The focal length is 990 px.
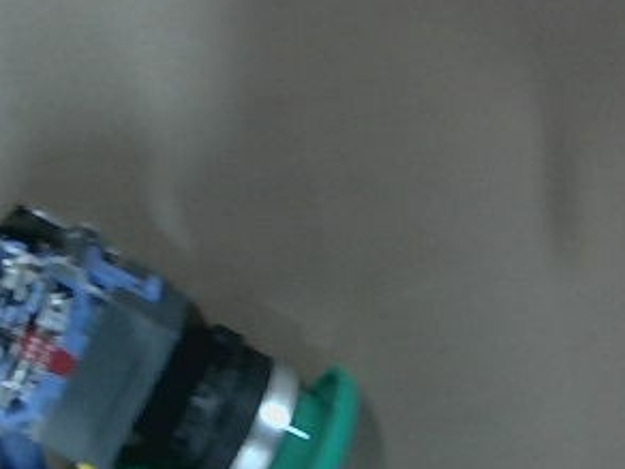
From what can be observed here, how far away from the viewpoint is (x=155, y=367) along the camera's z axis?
0.19 m

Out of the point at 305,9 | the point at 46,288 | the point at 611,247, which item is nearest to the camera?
the point at 46,288

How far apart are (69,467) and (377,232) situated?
88 mm

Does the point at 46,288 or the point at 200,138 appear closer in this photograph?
the point at 46,288

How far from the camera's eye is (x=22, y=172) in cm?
20.7

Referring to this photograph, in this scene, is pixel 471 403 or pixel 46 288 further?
pixel 471 403

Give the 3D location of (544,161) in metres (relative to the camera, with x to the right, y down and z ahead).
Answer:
(0.051, -0.016, 0.219)

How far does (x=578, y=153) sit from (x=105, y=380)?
0.11 meters

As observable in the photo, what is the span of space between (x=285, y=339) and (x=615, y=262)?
0.252 feet

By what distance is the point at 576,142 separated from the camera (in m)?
0.22

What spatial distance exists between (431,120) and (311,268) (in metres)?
0.04

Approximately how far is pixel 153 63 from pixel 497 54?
0.239ft

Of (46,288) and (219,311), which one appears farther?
(219,311)

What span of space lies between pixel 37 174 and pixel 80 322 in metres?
0.04

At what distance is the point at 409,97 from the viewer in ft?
0.70

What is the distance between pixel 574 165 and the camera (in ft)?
0.72

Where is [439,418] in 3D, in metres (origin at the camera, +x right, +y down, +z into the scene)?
(0.030, 0.043, 0.233)

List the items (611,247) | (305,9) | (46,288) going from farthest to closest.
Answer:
(611,247) → (305,9) → (46,288)

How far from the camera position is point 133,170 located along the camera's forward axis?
0.21 metres

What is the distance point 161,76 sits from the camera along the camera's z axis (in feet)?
0.67

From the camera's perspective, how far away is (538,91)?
8.47 inches

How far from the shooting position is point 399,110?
213 mm

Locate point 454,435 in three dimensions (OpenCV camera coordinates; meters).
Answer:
(0.033, 0.047, 0.234)
